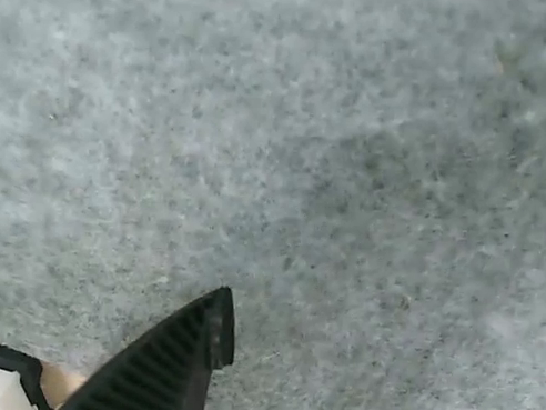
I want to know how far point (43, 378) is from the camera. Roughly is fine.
~17 cm.

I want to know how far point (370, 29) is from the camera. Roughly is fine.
~13 cm.

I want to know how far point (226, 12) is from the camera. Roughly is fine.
~13 cm.

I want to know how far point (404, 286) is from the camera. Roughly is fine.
~15 cm.

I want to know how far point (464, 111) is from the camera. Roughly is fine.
~13 cm.

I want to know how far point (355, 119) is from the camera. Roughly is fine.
~14 cm.

